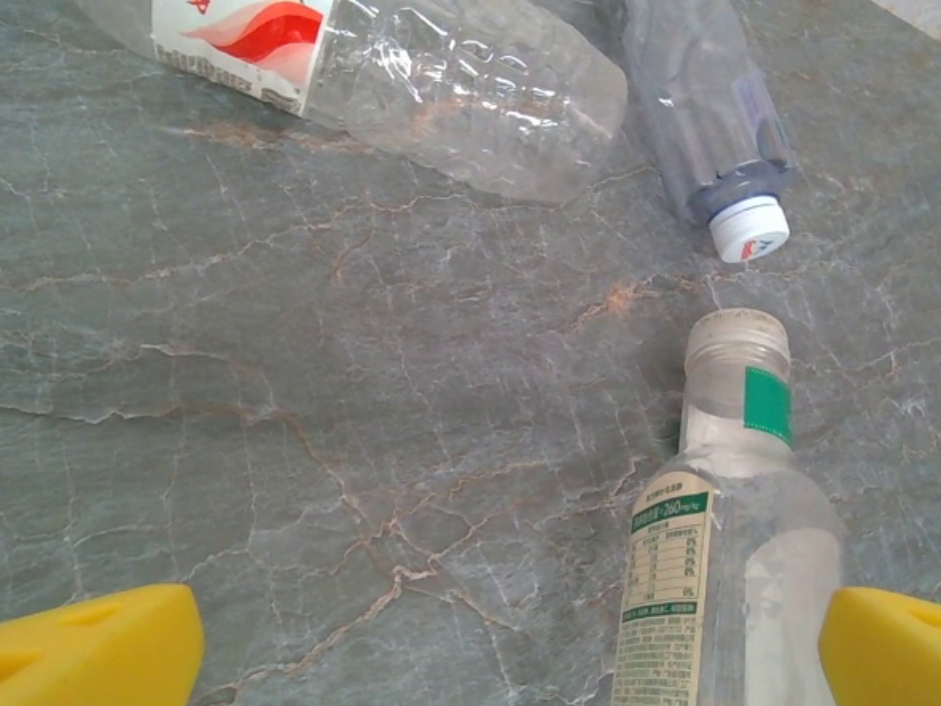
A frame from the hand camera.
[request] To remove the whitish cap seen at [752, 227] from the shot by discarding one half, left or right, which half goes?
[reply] right
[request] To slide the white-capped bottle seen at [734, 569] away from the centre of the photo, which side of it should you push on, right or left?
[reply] left
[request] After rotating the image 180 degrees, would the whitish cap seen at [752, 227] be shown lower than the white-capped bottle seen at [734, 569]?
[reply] yes
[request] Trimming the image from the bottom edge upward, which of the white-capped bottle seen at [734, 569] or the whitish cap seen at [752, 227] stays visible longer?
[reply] the whitish cap
